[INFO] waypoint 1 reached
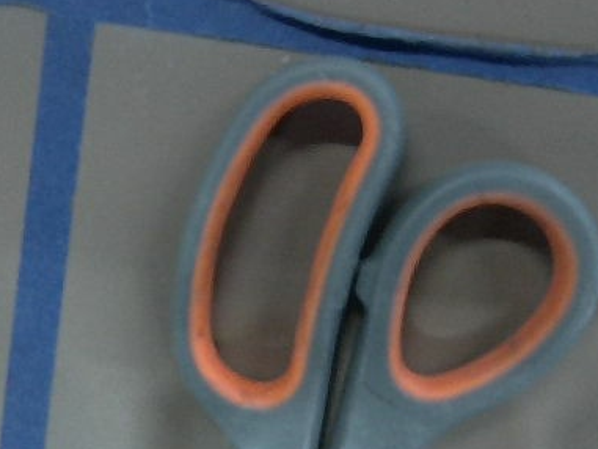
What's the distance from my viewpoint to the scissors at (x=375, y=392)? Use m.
0.141

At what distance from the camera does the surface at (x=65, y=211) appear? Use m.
0.149

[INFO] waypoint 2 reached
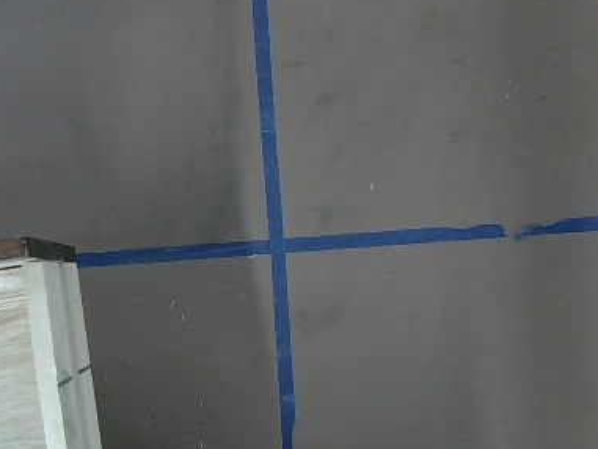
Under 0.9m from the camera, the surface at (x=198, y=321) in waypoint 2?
yes

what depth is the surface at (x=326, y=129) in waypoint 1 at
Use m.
0.145

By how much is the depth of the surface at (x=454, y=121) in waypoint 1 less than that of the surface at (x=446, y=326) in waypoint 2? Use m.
0.349

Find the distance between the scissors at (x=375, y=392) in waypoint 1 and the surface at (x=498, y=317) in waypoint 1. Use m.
0.030

